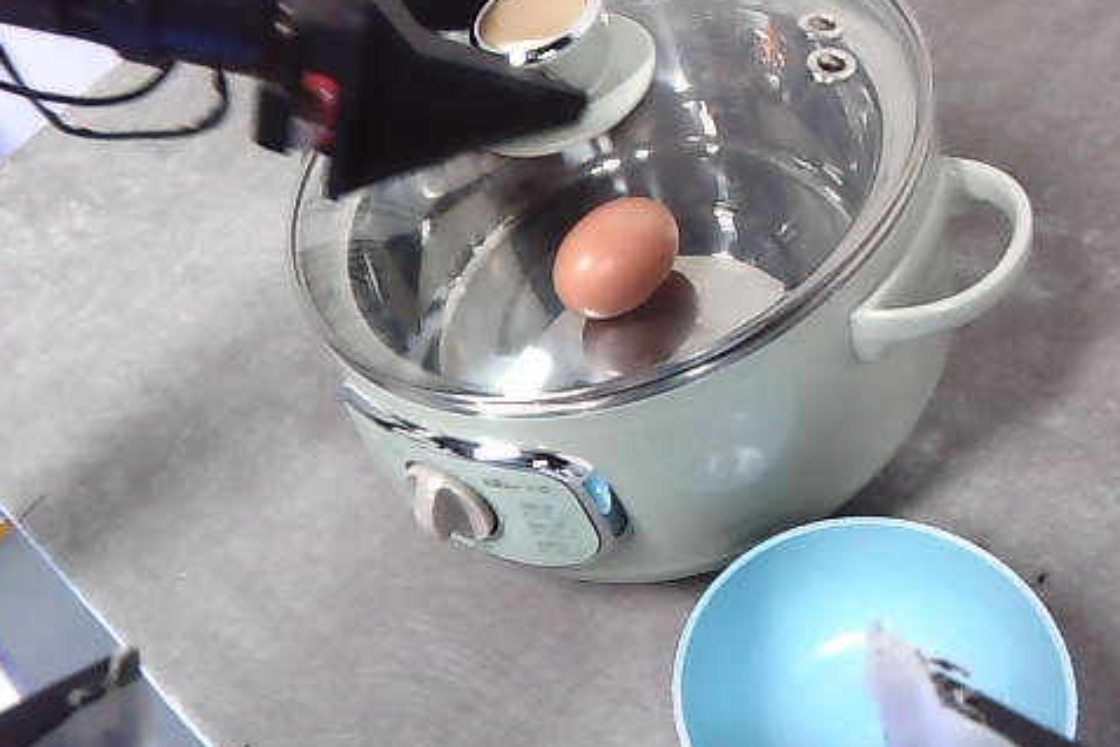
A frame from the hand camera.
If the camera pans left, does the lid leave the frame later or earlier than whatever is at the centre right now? earlier
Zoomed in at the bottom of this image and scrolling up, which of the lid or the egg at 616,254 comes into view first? the egg
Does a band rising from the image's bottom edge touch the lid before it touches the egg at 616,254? no
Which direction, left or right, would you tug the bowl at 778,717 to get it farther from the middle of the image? right
